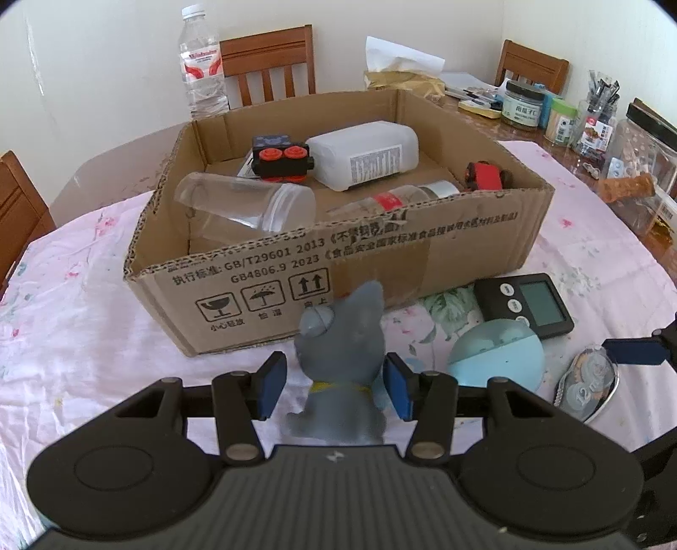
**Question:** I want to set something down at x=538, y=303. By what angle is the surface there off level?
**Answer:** 3 degrees

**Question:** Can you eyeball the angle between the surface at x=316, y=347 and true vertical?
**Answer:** 63 degrees

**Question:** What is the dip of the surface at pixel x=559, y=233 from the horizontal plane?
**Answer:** 0 degrees

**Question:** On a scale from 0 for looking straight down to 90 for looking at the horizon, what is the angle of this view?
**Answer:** 43 degrees

